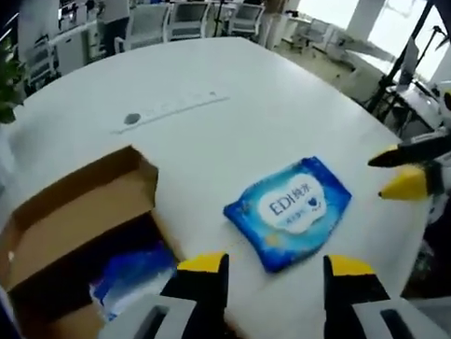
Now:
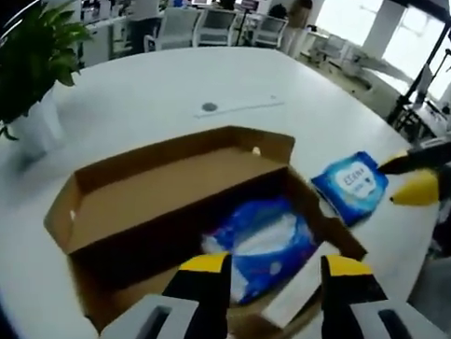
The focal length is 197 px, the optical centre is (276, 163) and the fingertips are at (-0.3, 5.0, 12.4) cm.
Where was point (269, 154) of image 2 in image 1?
[148, 188]
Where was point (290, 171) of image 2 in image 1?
[155, 216]
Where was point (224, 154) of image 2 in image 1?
[119, 184]
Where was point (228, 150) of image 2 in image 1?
[124, 179]
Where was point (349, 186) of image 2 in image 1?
[278, 216]
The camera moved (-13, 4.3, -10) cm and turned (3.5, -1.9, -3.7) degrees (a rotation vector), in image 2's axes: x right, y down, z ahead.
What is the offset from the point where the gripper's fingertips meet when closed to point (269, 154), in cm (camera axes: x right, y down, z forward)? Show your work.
Match in image 1: (148, 188)
Lens distortion: too large to triangulate
Depth ≈ 29.3 cm
Right of the camera = (x - centre x) * depth / focal length = (269 - 276) * 29.3 / 197 = -1.0 cm
Down from the camera = (y - centre y) * depth / focal length = (154 - 163) * 29.3 / 197 = -1.3 cm
From the fingertips = (right, down, depth) - fingertips = (-1.0, -1.3, 29.3) - (-0.3, 5.0, 12.4) = (-0.7, -6.3, 16.9) cm
Between the fingers? no
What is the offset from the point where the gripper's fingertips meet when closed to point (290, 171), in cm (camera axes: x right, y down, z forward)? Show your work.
Match in image 1: (155, 216)
Lens distortion: too large to triangulate
Depth ≈ 25.6 cm
Right of the camera = (x - centre x) * depth / focal length = (290 - 276) * 25.6 / 197 = 1.8 cm
Down from the camera = (y - centre y) * depth / focal length = (171 - 163) * 25.6 / 197 = 1.0 cm
From the fingertips = (right, down, depth) - fingertips = (1.8, 1.0, 25.6) - (-0.3, 5.0, 12.4) = (2.1, -4.0, 13.2) cm
Between the fingers? no
